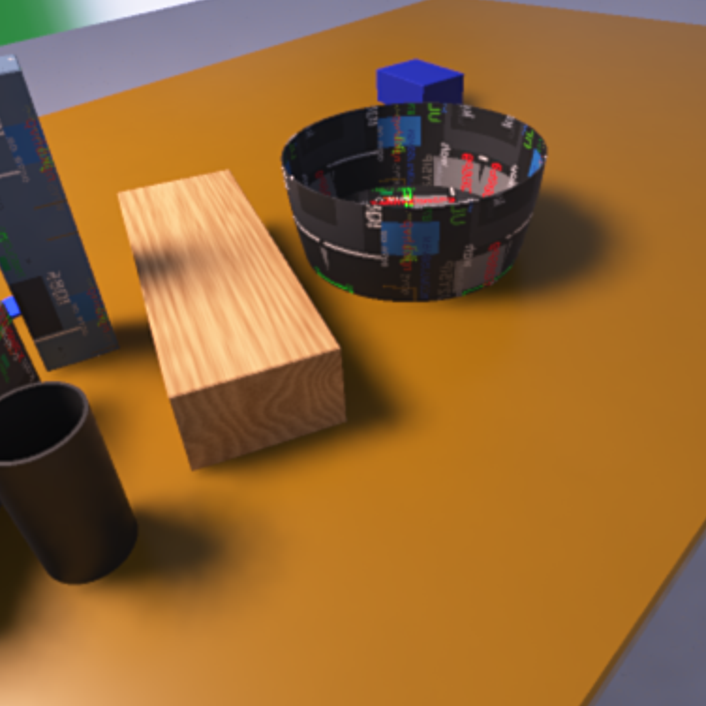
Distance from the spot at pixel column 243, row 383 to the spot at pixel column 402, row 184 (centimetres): 30.5 cm
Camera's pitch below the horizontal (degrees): 40°
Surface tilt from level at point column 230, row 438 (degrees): 90°
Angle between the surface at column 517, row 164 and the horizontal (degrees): 83°
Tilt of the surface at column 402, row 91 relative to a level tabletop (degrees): 89°
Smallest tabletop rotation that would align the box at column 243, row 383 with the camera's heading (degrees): 20°
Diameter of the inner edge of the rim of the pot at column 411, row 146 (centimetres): 17.9 cm
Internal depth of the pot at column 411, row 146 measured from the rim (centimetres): 6.7 cm
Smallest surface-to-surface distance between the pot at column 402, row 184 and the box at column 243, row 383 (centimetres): 2.5 cm
